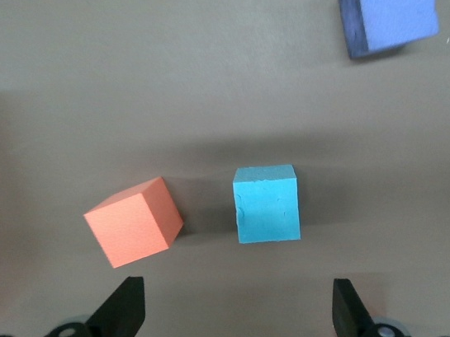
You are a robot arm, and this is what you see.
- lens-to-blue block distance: 12 in
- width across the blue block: 2 in
